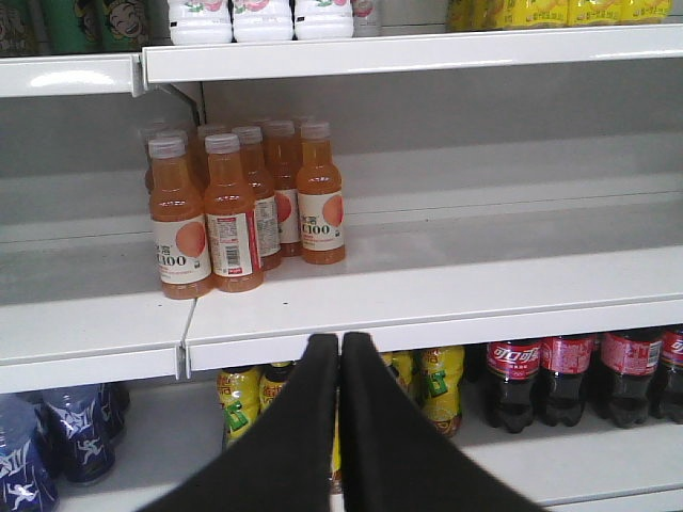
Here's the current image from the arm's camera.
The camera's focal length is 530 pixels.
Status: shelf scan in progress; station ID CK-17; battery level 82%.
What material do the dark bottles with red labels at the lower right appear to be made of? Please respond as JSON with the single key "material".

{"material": "plastic"}

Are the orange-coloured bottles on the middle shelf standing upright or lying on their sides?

Standing upright

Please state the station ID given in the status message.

CK-17

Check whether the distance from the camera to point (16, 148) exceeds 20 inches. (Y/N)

Y

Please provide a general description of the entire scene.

The photo shows white store shelves stocked with drinks and other packaged goods. A group of orange-coloured bottles stands on the middle shelf, while dark cola bottles with red labels, yellow bottles and dark blue containers are on the lower shelf. A dark gripper extends into the view from the bottom of the photo.

